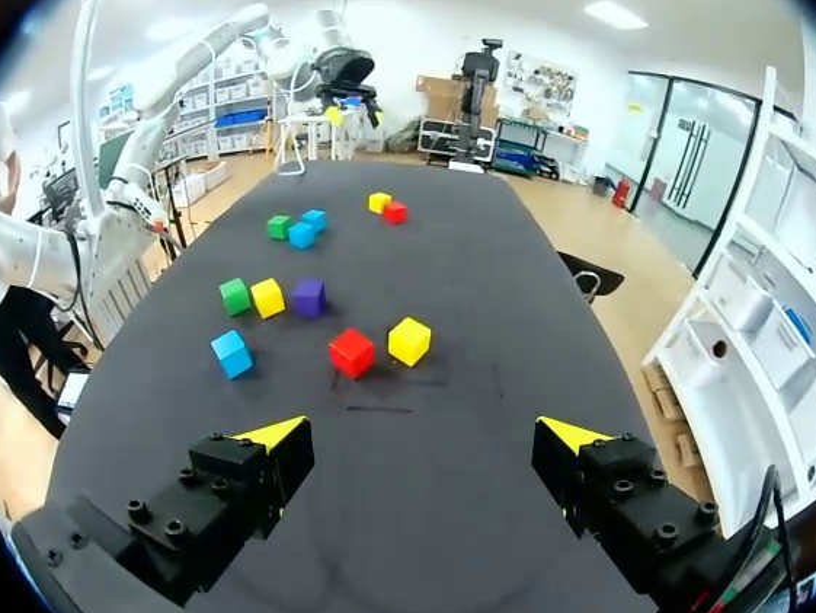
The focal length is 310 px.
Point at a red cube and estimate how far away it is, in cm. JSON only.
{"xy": [352, 350], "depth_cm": 27.1}
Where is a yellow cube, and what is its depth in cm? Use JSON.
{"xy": [410, 338], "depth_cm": 29.2}
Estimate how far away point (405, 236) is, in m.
0.500
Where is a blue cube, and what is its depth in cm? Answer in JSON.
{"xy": [232, 353], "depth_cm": 24.2}
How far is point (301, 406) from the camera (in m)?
0.250
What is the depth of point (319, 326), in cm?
32.5
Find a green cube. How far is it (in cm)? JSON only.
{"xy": [236, 294], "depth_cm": 30.6}
